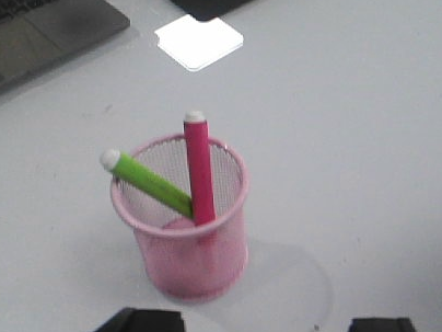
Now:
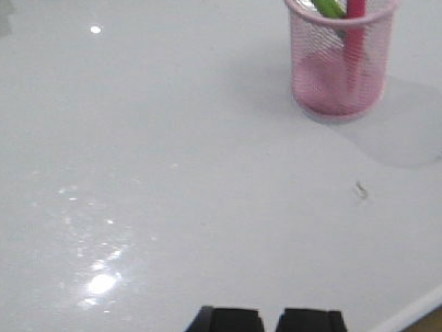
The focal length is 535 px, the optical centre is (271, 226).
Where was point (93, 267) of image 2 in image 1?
out of view
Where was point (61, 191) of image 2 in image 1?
out of view
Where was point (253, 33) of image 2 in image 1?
[100, 199]
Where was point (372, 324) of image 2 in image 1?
out of view
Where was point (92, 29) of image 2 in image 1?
out of view
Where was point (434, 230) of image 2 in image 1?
out of view
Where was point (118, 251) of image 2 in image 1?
out of view
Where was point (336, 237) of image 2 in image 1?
out of view
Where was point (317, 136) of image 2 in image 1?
hidden
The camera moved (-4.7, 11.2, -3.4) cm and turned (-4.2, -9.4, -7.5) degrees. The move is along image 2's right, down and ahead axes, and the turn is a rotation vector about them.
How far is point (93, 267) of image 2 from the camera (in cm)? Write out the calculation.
In image 1: out of view, so can't triangulate
Depth ~ 39.5 cm
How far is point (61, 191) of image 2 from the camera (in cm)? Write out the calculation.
In image 1: out of view, so can't triangulate
Depth ~ 43.3 cm
